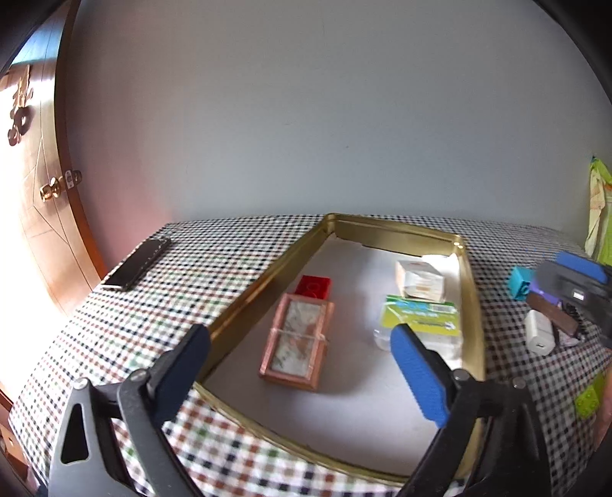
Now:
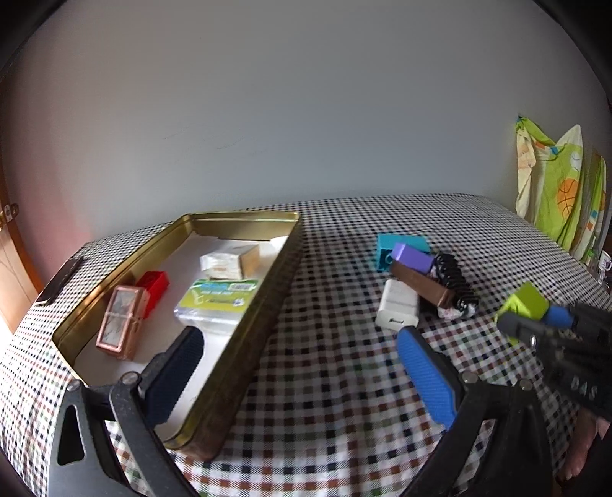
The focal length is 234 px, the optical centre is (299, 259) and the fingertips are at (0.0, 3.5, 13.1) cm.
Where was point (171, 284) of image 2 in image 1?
[332, 295]
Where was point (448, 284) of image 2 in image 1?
[573, 318]
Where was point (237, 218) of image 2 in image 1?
[378, 225]
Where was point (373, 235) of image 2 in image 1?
[499, 263]
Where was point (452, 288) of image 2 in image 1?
[578, 322]
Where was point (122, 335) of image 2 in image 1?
[312, 362]
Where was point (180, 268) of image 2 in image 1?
[336, 276]
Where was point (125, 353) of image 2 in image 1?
[314, 384]
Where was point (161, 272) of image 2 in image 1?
[327, 279]
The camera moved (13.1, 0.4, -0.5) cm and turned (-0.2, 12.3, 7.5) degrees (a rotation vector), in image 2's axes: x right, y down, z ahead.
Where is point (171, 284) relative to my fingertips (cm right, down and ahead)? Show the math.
Same point in image 1: (332, 295)
Lens distortion: too large to triangulate
Depth by eye ≈ 22.6 cm
Right of the camera ≈ -13.9 cm
Down from the camera ≈ 2.7 cm
Offset = (right, down, depth) - fingertips = (-13.9, 2.7, 22.6) - (0.0, 3.5, 13.1) = (-13.9, -0.8, 9.5) cm
Between the fingers? no
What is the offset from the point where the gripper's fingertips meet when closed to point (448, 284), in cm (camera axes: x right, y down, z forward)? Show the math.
Same point in image 1: (573, 318)
Lens distortion: too large to triangulate
Depth by eye ≈ 15.6 cm
Right of the camera ≈ 11.8 cm
Down from the camera ≈ 1.9 cm
Offset = (right, down, depth) - fingertips = (11.8, 1.9, 15.6) - (0.0, 3.5, 13.1) = (11.8, -1.6, 2.5) cm
Between the fingers? no
